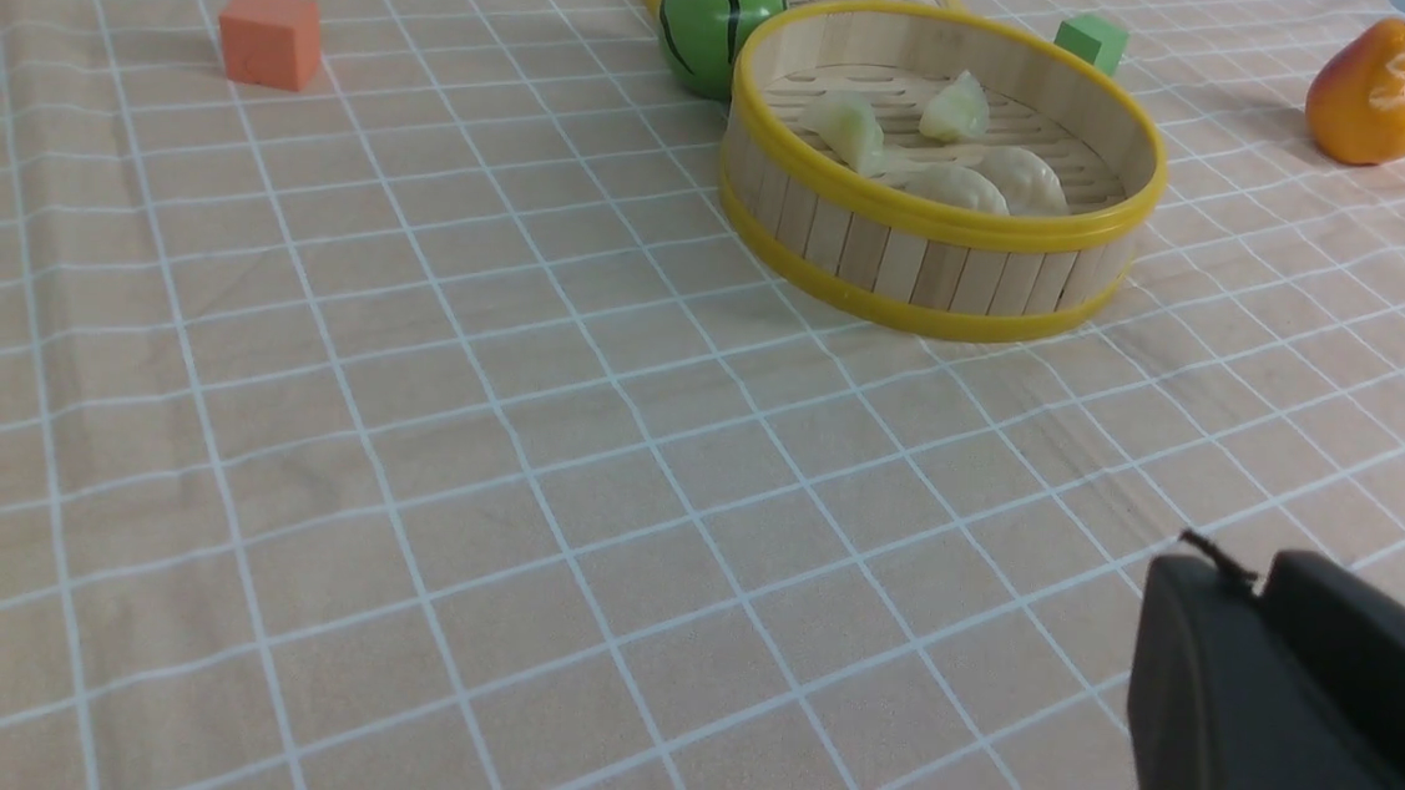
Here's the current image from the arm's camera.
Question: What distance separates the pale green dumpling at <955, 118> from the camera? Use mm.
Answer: 600 millimetres

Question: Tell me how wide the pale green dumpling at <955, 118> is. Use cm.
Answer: 3.7 centimetres

